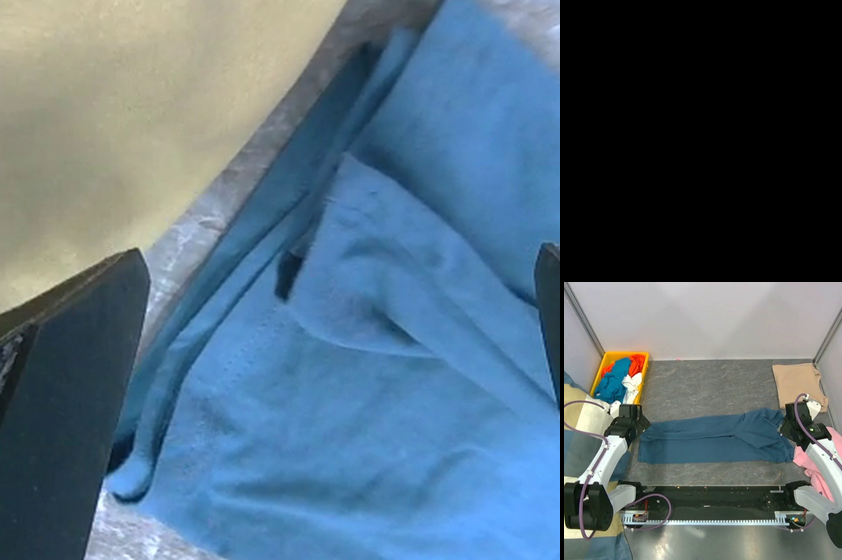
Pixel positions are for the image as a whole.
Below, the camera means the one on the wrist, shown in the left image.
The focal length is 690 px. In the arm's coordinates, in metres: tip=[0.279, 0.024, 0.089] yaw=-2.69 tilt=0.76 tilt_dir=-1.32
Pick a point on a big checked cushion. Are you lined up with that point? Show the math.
Big checked cushion: pixel (95, 75)
Where the gripper would land if lowered vertically: (296, 204)
Offset right in the picture ≈ -0.047 m
Offset up in the picture ≈ 0.042 m
Picture right, in the arm's axes = (cos(yaw), sin(yaw)) = (cos(-2.69), sin(-2.69)) = (-0.900, -0.436)
Picture up, in the arm's axes = (-sin(yaw), cos(yaw)) = (0.436, -0.900)
Move = offset right × picture right + offset up × picture up = -0.047 × (-0.900, -0.436) + 0.042 × (0.436, -0.900) = (0.061, -0.017) m
New position = tip + move = (0.279, 0.024) + (0.061, -0.017) = (0.340, 0.007) m
Distance to move = √(0.061² + (-0.017)²) = 0.063 m
Lined up (within 0.02 m)? 0.063 ≥ 0.02, so no
